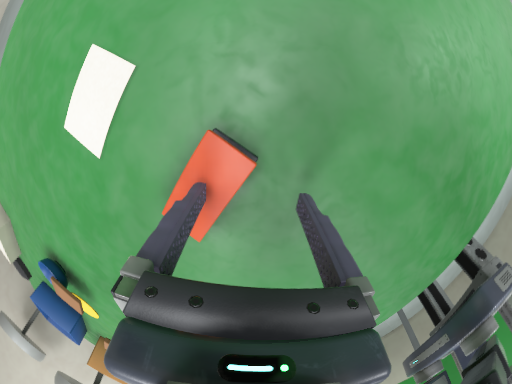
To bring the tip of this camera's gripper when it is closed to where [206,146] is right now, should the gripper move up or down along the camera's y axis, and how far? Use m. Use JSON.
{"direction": "up", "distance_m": 0.041}

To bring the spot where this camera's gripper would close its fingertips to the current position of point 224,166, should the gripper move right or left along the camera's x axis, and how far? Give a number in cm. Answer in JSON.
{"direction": "left", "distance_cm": 2.3}

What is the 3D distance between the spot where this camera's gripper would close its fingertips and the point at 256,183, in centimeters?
2.8

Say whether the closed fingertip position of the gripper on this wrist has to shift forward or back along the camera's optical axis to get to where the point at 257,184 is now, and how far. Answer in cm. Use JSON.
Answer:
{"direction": "forward", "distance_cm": 2.6}

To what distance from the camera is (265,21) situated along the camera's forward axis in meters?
0.13

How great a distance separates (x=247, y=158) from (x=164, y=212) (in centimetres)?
10.2

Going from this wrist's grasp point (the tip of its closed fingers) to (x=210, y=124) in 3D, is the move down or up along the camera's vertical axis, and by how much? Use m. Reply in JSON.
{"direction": "up", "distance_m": 0.067}

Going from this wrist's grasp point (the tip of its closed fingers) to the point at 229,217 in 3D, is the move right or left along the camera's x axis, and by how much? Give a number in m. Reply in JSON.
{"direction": "left", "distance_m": 0.026}

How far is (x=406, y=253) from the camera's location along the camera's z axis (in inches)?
9.31

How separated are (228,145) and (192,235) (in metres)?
0.10

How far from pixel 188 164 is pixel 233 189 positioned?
0.04m

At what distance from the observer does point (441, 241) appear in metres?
0.23

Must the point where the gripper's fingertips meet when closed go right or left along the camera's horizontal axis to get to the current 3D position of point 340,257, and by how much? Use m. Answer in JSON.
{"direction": "right", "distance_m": 0.047}

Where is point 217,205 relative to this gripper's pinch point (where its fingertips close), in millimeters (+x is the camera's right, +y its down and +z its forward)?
(-31, 8, 1)

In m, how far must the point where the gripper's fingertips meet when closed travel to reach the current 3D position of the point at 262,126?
0.07

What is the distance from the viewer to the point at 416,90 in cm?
14.3

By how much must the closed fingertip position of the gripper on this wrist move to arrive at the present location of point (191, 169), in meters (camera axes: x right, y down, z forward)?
(-0.053, -0.024, -0.007)

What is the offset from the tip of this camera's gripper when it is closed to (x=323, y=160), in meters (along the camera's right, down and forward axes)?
(0.070, -0.035, 0.014)

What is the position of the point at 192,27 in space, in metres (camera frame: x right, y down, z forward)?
(-0.060, -0.156, 0.129)

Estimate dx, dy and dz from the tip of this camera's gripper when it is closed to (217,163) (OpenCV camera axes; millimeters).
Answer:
(-29, -27, -12)
